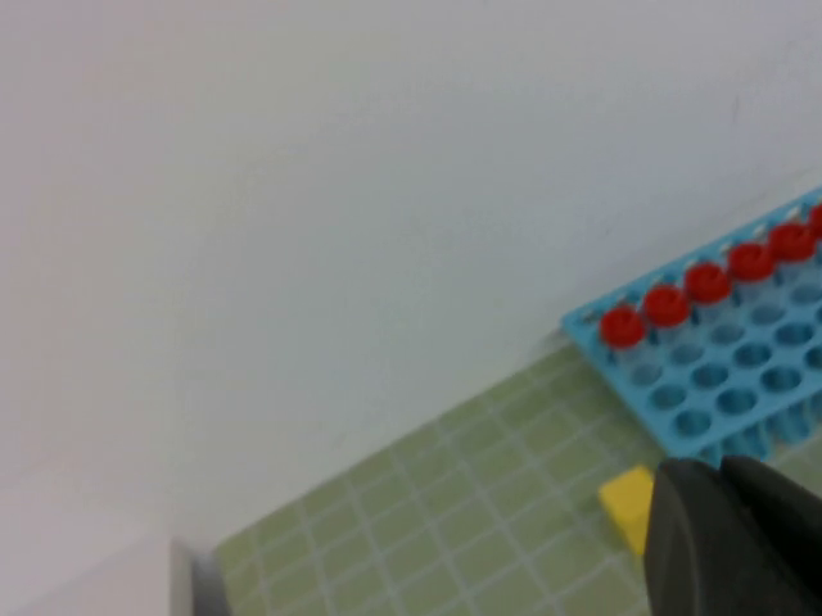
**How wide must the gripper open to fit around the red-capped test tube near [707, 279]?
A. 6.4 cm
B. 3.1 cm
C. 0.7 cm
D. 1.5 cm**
B.

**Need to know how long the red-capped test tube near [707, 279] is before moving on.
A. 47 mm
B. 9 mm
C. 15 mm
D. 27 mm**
A.

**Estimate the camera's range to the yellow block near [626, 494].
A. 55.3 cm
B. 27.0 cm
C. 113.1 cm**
A.

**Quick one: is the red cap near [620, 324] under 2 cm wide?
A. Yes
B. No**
B.

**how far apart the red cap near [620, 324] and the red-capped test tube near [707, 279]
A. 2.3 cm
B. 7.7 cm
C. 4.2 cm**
B.

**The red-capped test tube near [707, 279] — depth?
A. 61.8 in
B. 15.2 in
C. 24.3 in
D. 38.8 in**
C.

